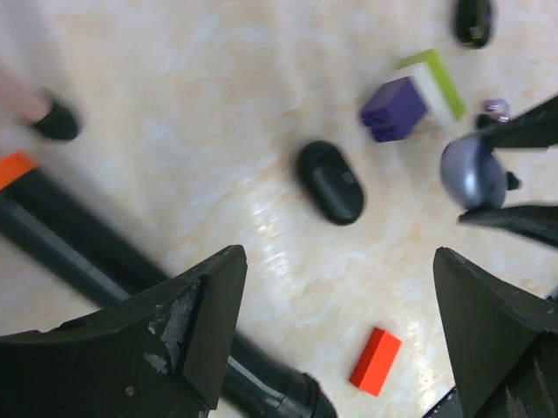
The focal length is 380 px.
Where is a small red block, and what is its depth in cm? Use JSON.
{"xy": [370, 374], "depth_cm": 30.4}
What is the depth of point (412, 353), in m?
0.351
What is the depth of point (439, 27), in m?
0.353
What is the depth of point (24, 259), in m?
0.183
